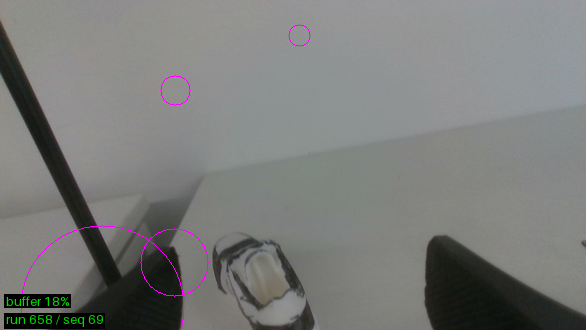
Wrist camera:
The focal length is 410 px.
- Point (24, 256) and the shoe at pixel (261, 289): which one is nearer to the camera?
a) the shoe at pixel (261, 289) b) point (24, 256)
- a
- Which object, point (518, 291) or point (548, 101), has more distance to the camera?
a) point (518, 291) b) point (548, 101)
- b
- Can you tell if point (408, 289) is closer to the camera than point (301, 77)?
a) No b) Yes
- b
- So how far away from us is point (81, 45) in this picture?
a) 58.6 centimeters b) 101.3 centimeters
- a
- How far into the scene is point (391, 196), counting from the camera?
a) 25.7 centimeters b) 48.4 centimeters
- b
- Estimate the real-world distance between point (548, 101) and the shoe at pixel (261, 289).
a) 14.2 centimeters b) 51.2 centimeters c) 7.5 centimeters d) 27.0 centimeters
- b
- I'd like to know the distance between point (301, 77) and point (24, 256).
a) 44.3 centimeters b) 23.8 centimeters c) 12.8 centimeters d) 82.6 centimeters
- a
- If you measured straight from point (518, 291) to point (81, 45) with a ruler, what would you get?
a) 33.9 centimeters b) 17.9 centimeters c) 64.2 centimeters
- c
